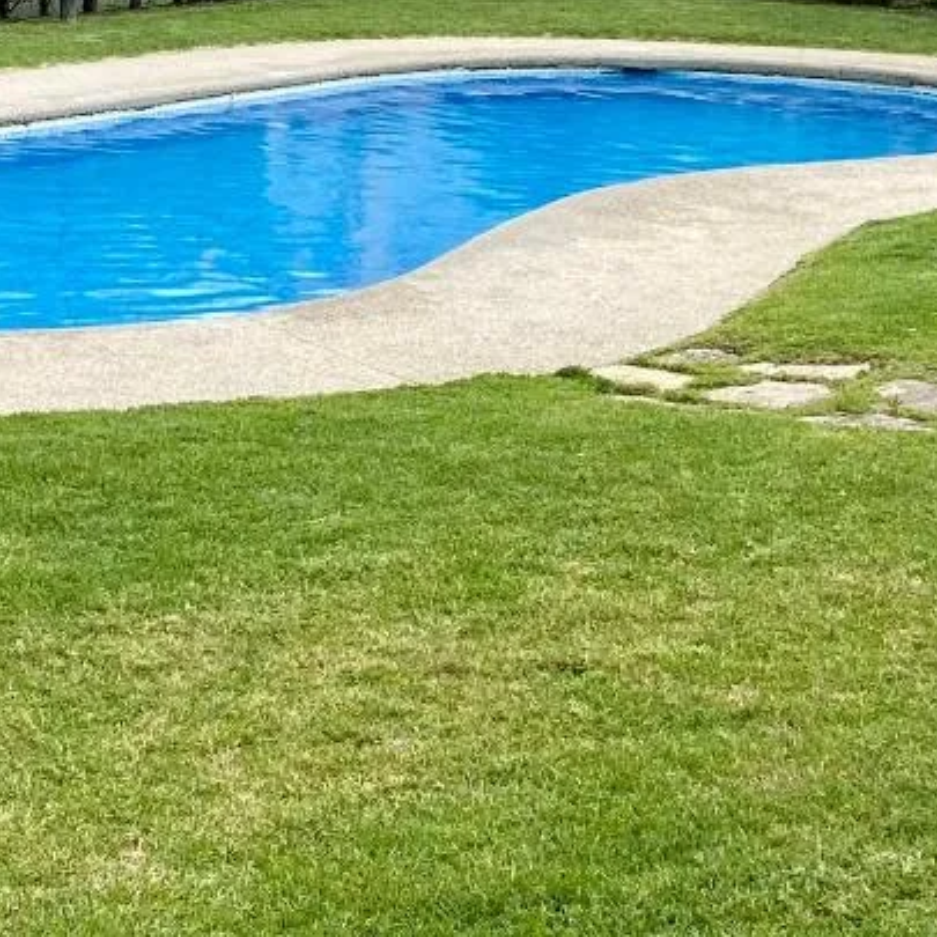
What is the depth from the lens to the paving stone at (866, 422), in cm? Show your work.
Edge pixels: (800, 419), (925, 423)
Physical size across the view: about 37.2 cm
Size in pixels = sqrt((925 - 800)^2 + (423 - 419)^2) = 125 px
Focal length: about 2500 px
Distance from the camera = focal length * physical size / size in pixels = 2500 * 37.2 / 125 = 744.0 cm
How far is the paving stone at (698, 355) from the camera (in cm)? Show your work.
Edge pixels: (667, 356), (736, 356)
Physical size across the view: about 23.7 cm
Size in pixels = 736 - 667 = 69 px
Distance from the camera = focal length * physical size / size in pixels = 2500 * 23.7 / 69 = 858.7 cm
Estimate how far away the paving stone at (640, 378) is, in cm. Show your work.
Edge pixels: (590, 371), (688, 385)
Physical size across the view: about 32.7 cm
Size in pixels = sqrt((688 - 590)^2 + (385 - 371)^2) = 99 px
Distance from the camera = focal length * physical size / size in pixels = 2500 * 32.7 / 99 = 825.8 cm
